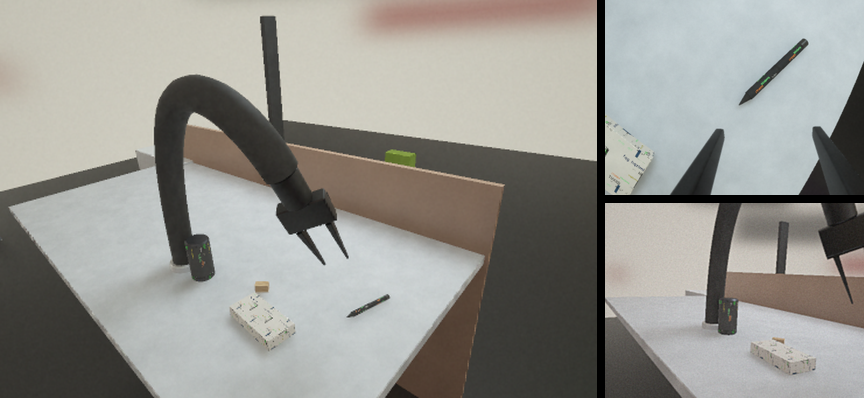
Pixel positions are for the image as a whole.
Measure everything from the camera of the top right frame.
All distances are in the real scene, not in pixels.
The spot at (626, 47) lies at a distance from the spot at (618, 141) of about eleven centimetres.
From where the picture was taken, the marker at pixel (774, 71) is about twenty-eight centimetres away.
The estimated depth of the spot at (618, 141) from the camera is twenty-two centimetres.
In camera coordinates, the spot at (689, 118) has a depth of twenty-seven centimetres.
